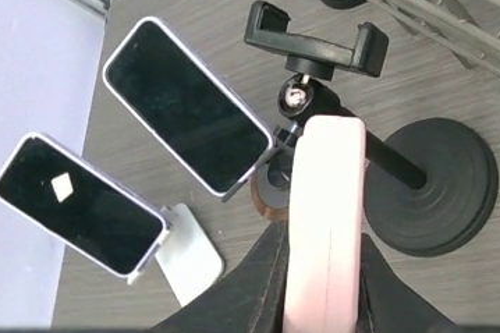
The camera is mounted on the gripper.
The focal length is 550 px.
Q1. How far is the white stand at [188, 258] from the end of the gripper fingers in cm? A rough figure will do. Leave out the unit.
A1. 44

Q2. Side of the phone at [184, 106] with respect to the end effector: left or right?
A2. left

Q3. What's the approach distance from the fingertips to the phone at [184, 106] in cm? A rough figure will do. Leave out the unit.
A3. 25

